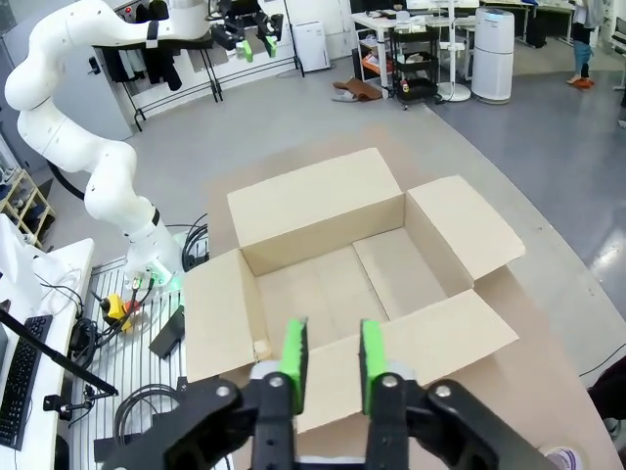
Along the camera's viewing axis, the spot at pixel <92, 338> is 0.78 m out.
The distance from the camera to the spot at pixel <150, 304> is 0.92 m.
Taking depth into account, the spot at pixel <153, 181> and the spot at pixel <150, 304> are 2.19 m apart.
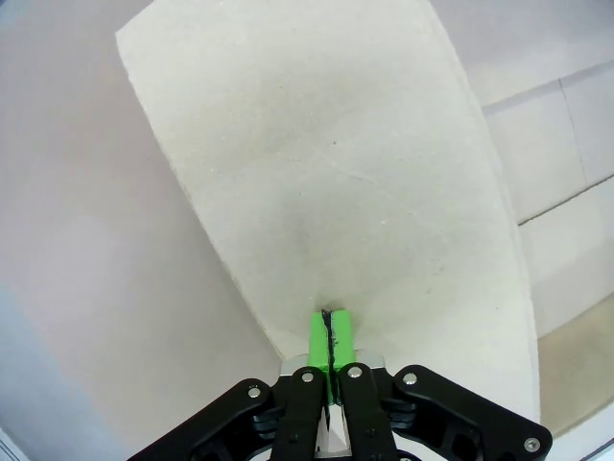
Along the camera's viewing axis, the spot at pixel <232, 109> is 0.13 m out.
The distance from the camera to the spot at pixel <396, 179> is 0.13 m.
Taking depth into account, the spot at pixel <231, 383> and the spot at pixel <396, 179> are 0.26 m apart.
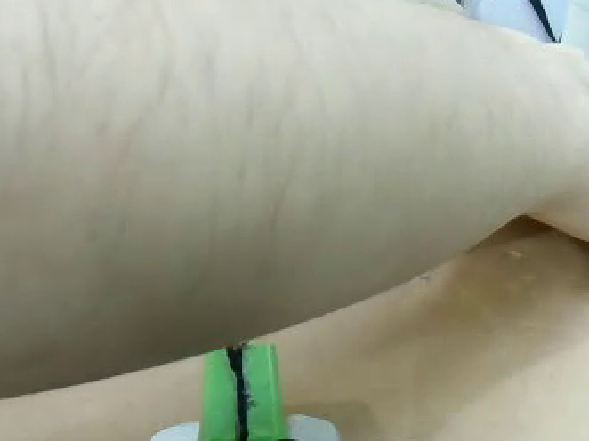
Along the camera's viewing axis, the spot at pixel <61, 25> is 0.09 m out.
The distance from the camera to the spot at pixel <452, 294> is 0.20 m.
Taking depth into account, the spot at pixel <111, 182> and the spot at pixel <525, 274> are 0.16 m apart.
